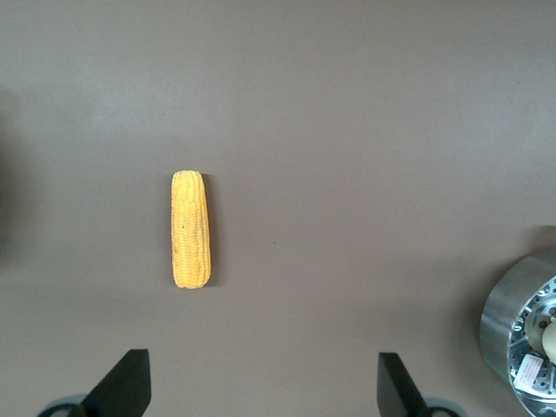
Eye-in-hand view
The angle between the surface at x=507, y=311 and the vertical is 2 degrees.
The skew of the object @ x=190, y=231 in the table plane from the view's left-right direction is 90 degrees.
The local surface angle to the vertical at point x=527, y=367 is 84 degrees.
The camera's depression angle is 84 degrees.
